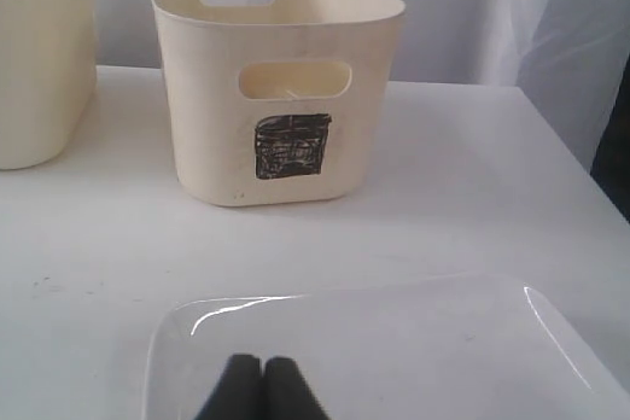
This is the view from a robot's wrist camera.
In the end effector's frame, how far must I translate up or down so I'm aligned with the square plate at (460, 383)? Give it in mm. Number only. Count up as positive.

-121

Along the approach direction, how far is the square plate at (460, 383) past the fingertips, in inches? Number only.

7.2

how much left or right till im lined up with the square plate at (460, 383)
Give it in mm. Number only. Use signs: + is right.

114

